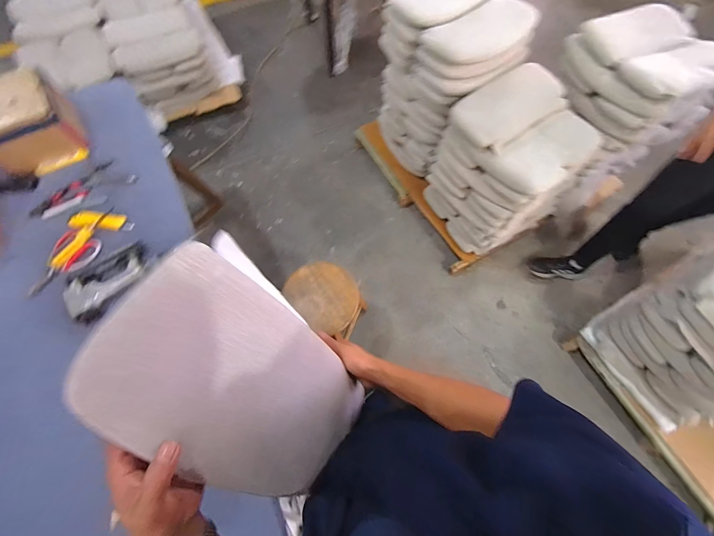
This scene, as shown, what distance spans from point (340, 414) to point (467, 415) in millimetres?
204

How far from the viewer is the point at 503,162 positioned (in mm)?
1045

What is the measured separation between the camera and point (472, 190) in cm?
123.6

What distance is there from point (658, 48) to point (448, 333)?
1.352 m

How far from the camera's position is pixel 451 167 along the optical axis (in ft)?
4.146

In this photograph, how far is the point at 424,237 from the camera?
1.690 metres

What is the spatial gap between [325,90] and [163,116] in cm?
103.7

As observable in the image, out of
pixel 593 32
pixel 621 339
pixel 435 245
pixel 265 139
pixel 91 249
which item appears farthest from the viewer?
pixel 265 139

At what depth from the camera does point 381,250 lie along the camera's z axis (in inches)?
63.54

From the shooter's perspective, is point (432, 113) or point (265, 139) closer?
point (432, 113)

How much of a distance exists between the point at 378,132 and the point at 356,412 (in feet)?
5.171

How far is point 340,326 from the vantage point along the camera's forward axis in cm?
103.5

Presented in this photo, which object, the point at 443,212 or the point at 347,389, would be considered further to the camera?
the point at 443,212

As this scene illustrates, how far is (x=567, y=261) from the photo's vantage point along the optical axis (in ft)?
4.989

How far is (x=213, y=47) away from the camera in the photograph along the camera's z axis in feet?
5.901

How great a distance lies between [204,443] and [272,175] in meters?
1.739

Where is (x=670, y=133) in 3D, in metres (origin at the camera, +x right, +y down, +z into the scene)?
(1.292, -0.556, 1.245)

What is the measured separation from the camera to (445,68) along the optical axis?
1119 mm

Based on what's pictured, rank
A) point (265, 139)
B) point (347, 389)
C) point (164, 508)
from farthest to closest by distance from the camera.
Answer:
point (265, 139), point (347, 389), point (164, 508)

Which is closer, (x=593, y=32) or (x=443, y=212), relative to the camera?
(x=593, y=32)

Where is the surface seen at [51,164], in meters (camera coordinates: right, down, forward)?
(-0.897, -0.304, 0.887)

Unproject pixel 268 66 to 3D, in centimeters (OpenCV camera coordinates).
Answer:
(-62.8, -142.7, 213.7)

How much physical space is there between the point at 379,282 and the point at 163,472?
1317 mm
